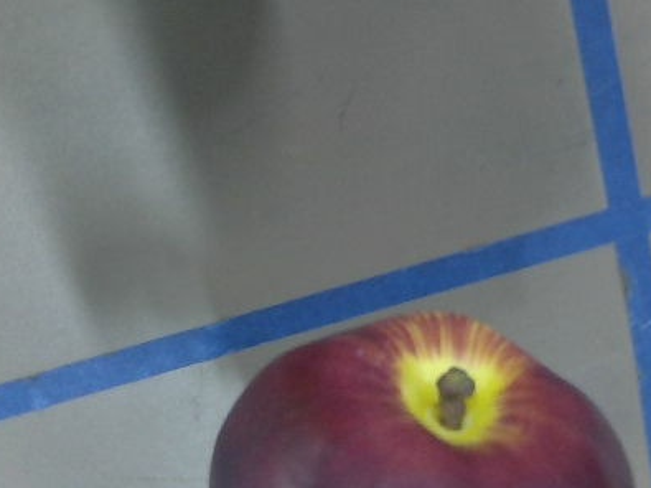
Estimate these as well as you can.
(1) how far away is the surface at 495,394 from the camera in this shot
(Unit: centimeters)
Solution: 13.5 cm
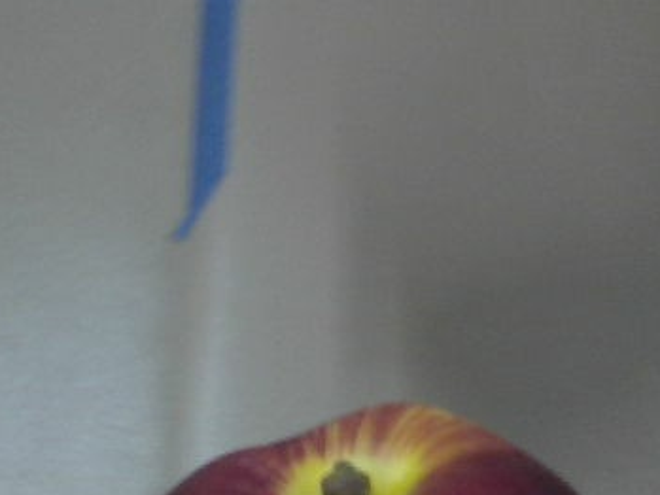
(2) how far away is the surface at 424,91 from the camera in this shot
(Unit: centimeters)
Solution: 23.0 cm
